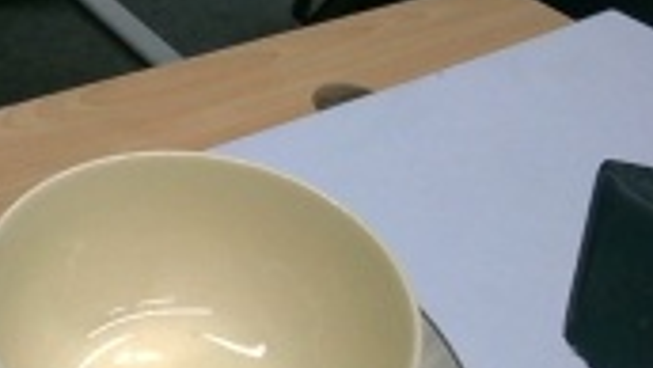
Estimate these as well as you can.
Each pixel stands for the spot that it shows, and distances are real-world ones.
The segment joining the spot at pixel x=389, y=180 and the spot at pixel x=267, y=176 has a length of 15 cm.
The z-distance from the camera to the spot at pixel x=601, y=85 is 54 cm.
From the lens, the spot at pixel x=552, y=305 is about 36 cm away.
